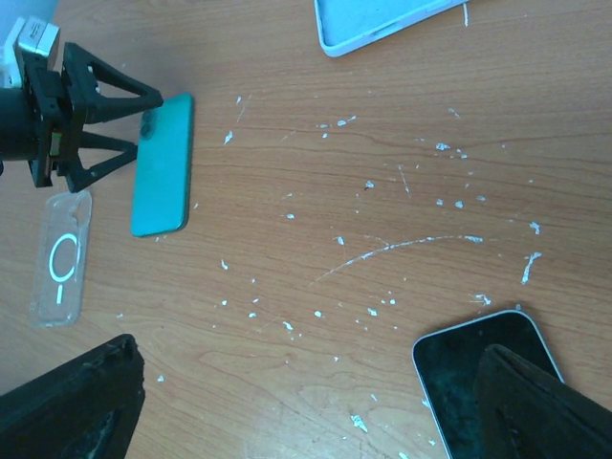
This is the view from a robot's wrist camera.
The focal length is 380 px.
**How far must the arm move sideways so the gripper is aligned with the case seen at 349,24?
(A) left by 1.2 in
(B) right by 1.2 in**
B

**Let me know the depth of the case seen at 349,24.
(A) 12.3 in
(B) 26.6 in**
A

**Please find the distance between the phone seen at 160,203 and the gripper's fingertips.
(A) 8.0 in
(B) 12.1 in**
B

**Along the gripper frame's vertical axis, how far is the case seen at 349,24 from where the gripper points?
(A) down by 3.1 in
(B) up by 3.1 in**
B

